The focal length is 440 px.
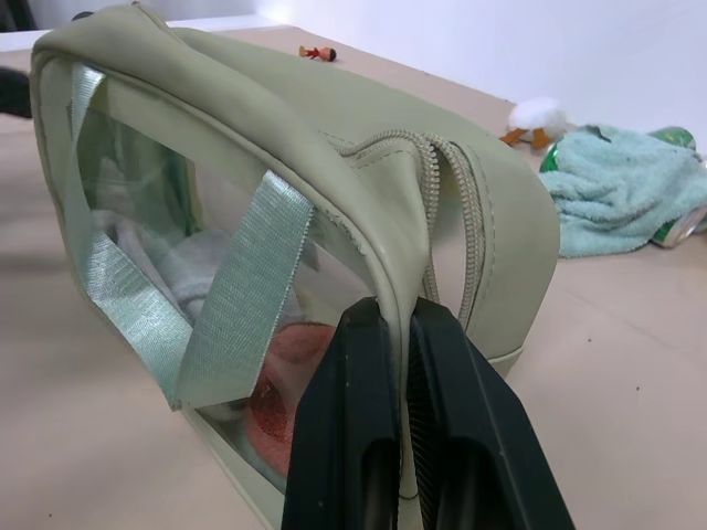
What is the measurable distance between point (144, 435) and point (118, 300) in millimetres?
73

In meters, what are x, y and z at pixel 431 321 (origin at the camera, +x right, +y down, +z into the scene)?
(0.015, 0.010, 0.080)

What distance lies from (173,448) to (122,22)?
0.597 feet

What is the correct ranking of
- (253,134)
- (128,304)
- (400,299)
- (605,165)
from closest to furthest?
(400,299)
(253,134)
(128,304)
(605,165)

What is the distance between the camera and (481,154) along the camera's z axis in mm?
107

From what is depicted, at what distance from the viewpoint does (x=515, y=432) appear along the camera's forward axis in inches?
2.44

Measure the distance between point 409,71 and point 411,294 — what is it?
0.773 metres

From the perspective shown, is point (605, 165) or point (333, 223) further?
point (605, 165)

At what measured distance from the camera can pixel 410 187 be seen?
0.097 metres

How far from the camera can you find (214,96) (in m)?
0.119

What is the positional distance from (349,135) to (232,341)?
6.5 cm

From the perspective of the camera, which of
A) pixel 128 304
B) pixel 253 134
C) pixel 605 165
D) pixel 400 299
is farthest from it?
pixel 605 165

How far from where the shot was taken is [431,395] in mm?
66

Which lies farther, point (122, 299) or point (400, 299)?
point (122, 299)

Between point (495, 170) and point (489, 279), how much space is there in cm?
2.8

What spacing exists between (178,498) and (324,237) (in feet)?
0.523

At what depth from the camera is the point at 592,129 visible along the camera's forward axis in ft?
1.416

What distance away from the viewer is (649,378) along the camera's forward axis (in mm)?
274

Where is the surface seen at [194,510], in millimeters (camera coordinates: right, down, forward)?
(-66, 107, 188)

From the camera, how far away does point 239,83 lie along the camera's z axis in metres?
0.117

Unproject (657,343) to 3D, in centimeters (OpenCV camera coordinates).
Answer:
(21.4, 5.5, 29.9)

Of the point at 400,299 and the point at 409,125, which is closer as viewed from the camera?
the point at 400,299

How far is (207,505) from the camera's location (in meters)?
0.190
